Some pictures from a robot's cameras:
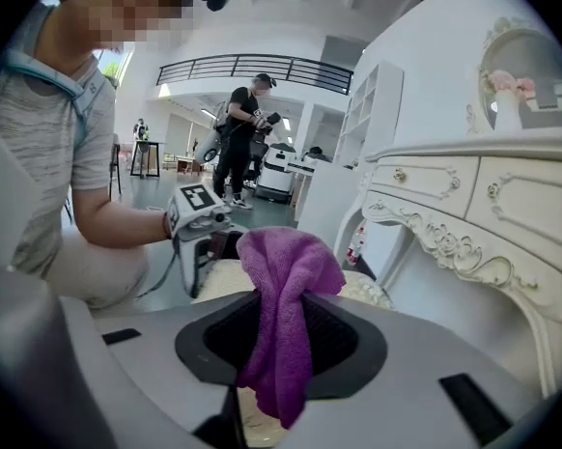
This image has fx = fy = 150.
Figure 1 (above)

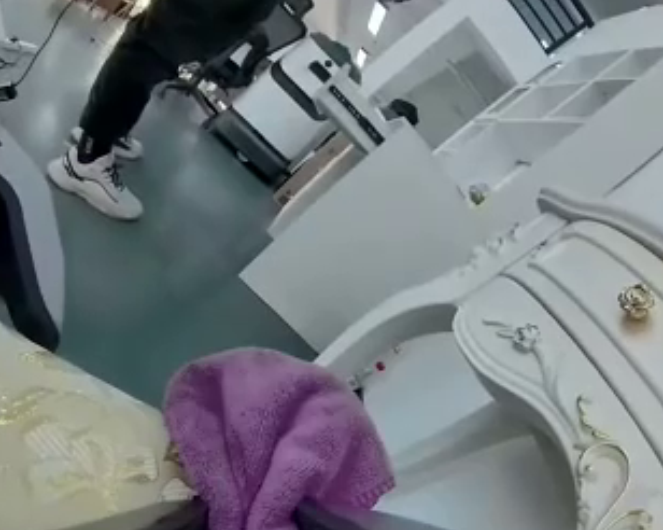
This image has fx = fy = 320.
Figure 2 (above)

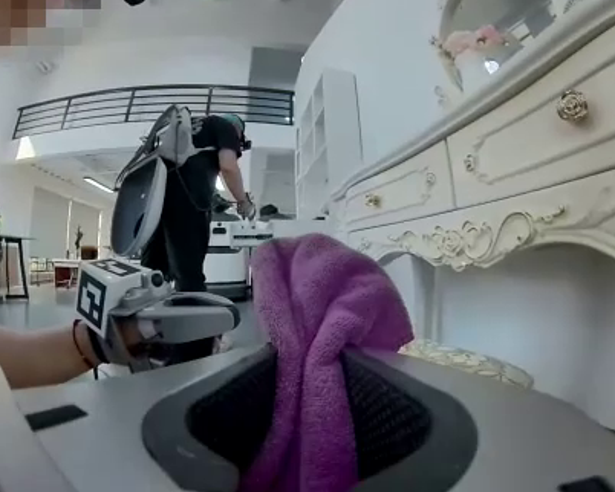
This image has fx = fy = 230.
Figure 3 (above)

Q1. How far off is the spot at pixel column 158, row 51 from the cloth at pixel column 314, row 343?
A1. About 5770 mm.

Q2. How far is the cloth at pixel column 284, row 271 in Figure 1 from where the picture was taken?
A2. About 113 mm.

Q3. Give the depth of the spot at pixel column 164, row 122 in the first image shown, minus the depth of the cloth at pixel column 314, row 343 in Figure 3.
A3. 3364 mm.

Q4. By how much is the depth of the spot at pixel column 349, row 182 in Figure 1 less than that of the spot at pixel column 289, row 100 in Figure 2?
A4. 1122 mm.

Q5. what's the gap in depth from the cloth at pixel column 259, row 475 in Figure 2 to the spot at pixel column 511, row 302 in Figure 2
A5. About 262 mm.

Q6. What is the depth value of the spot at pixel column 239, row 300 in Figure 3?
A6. About 2593 mm.

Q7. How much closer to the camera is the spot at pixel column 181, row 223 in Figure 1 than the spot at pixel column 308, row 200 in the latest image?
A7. 1872 mm.

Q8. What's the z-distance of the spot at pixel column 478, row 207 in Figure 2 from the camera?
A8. About 1087 mm.

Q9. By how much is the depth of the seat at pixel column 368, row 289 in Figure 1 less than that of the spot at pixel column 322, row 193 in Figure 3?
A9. 1814 mm.

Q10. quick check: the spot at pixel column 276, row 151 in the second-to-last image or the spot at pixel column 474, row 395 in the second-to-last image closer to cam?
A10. The spot at pixel column 474, row 395 in the second-to-last image.

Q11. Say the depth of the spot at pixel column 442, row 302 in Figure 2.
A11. About 483 mm.

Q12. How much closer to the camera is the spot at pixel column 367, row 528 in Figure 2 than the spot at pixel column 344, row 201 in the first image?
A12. 1117 mm.

